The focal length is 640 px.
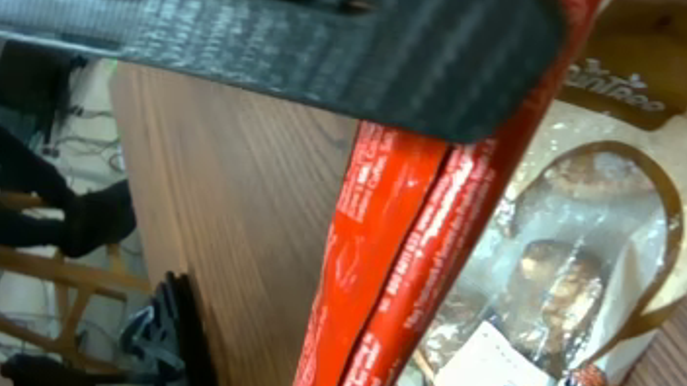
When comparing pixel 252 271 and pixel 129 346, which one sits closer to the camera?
pixel 252 271

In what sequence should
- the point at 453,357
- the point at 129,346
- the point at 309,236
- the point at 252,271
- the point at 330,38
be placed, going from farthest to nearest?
the point at 129,346 → the point at 252,271 → the point at 309,236 → the point at 453,357 → the point at 330,38

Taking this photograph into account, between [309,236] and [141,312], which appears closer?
[309,236]

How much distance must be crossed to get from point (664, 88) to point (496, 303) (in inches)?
4.42

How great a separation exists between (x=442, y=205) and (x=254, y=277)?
0.419 m

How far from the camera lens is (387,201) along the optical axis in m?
0.071

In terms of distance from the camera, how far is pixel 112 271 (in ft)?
6.912

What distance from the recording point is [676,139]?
0.793ft

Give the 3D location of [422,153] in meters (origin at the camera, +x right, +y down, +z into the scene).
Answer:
(0.008, -0.004, 0.068)

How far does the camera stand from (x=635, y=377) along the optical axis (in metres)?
0.255

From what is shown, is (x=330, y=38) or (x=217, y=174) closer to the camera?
(x=330, y=38)

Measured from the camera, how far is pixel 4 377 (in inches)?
13.30

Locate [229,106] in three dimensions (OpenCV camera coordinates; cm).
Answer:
(-10.3, -7.8, 56.9)

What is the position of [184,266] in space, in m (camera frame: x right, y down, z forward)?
(-0.142, 0.065, 0.559)

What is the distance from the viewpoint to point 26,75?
134.76 inches

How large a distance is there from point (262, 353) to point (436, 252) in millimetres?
395

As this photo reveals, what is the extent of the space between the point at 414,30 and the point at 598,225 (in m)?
0.230

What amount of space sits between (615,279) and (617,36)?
0.109 metres

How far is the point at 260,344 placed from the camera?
0.447 m

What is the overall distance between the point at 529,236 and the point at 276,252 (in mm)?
219

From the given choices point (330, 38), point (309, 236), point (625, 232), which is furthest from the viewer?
point (309, 236)

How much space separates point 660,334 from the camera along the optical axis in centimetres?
25.2

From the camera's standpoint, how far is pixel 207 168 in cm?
56.9
